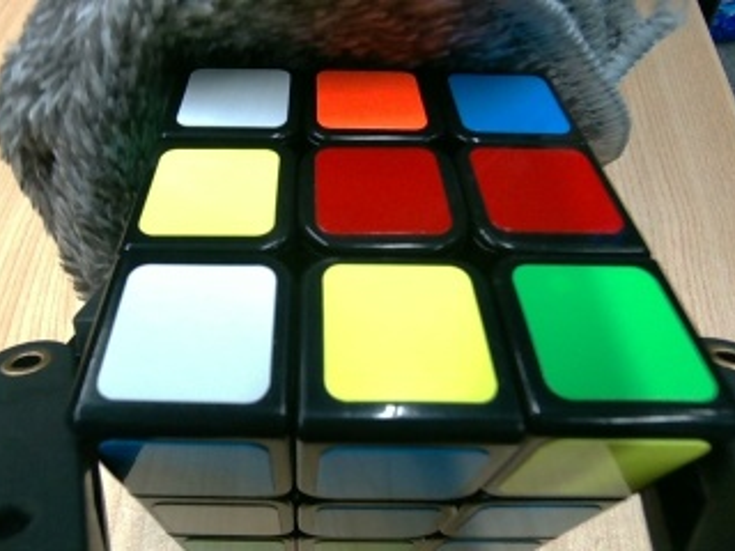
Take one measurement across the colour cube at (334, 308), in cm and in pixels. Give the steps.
True size ~ 7.4 cm
Endpoints: (102, 308), (681, 308)
Apparent size = 681 - 102 = 579 px
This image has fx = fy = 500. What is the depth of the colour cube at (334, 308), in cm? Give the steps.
Distance = focal length * true size / apparent size = 500 * 7.4 / 579 = 6.4 cm
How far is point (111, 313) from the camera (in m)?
0.063
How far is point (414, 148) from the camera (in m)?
0.080
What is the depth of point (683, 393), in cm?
5.7
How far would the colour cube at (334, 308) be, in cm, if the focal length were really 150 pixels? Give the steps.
Distance = focal length * true size / apparent size = 150 * 7.4 / 579 = 1.9 cm
